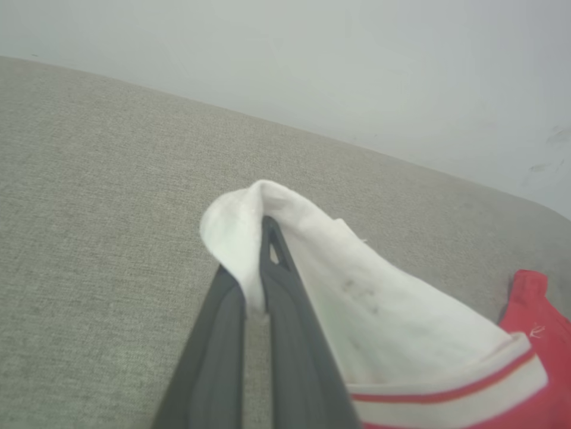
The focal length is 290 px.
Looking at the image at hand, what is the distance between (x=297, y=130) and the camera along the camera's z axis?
423 millimetres

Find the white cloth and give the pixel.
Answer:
[316,268]

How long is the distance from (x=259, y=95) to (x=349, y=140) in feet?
0.72

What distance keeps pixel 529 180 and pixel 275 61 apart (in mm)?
712

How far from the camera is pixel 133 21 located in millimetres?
449

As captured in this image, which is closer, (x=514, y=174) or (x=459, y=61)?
(x=459, y=61)

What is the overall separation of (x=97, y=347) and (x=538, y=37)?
2.578 ft

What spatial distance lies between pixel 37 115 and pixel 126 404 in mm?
264

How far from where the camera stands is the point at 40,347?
132 mm

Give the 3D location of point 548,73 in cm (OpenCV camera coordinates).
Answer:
(52.2, -27.9, 57.1)

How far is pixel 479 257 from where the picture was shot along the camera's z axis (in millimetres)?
319

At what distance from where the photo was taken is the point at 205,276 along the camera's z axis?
0.618ft

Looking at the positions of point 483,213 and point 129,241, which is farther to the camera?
point 483,213

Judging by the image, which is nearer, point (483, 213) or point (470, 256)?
point (470, 256)

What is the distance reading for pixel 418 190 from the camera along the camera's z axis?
1.283 feet

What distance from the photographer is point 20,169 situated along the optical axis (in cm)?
19.5

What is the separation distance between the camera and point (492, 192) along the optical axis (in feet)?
1.67

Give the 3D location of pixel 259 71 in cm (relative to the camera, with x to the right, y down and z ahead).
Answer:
(-4.9, -26.3, 52.2)
